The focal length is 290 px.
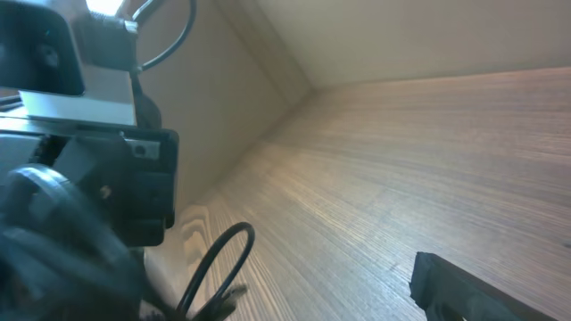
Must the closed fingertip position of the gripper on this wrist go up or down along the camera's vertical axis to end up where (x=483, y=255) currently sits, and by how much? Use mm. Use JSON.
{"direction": "down", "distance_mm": 62}

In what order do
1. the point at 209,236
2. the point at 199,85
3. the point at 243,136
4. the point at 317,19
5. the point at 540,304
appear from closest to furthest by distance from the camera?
the point at 540,304
the point at 209,236
the point at 317,19
the point at 199,85
the point at 243,136

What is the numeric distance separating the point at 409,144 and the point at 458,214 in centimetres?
17.9

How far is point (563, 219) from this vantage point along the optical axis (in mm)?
271

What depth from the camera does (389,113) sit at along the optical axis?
606mm

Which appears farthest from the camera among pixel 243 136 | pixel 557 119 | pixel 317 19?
pixel 243 136

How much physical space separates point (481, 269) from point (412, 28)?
46.7 centimetres

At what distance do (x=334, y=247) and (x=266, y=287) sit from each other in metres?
0.125

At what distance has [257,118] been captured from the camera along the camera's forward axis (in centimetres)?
101.2

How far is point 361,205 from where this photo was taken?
17.84 inches

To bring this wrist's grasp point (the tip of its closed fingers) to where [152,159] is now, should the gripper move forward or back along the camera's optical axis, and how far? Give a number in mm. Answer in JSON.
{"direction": "forward", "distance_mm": 68}

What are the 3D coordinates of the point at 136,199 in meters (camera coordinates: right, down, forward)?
(-0.083, 0.023, 0.164)

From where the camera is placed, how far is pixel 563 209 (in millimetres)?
277

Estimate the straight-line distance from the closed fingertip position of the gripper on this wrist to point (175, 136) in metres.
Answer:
0.103

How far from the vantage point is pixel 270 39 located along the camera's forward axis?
0.978m

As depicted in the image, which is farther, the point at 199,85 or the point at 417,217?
the point at 199,85

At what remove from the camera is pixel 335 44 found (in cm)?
78.3

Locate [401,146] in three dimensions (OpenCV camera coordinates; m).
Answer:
(0.206, -0.023, 0.500)

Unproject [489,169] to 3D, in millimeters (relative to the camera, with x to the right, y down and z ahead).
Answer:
(259, 13, 359)

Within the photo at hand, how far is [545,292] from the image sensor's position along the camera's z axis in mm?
240

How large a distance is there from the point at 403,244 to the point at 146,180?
311 millimetres

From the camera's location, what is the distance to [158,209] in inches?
6.62

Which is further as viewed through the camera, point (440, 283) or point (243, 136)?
point (243, 136)

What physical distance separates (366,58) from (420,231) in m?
0.516

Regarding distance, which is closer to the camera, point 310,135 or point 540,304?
point 540,304

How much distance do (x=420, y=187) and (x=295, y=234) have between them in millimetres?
217

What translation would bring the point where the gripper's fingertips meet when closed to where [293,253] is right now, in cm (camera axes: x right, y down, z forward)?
(1.7, 11.7, 37.4)
